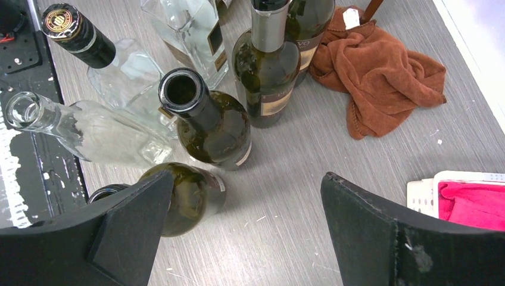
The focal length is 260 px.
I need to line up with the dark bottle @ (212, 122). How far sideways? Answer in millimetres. left 25 mm
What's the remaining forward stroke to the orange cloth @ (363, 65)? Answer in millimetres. 277 mm
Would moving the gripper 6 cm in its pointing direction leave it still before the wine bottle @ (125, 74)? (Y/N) Y
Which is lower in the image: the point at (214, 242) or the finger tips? the point at (214, 242)
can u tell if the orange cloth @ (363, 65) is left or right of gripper right
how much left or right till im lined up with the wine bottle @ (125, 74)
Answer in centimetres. left 11 cm
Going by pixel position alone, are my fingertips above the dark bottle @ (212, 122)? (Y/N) N
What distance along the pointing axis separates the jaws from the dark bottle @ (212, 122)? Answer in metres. 0.06 m
